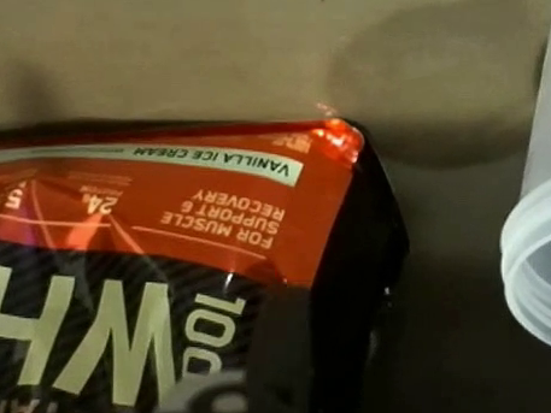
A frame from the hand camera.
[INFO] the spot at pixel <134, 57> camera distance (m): 0.43
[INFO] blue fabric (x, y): No blue fabric in this image
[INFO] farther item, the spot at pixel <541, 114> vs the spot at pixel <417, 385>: spot at pixel <417, 385>
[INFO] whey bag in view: Yes
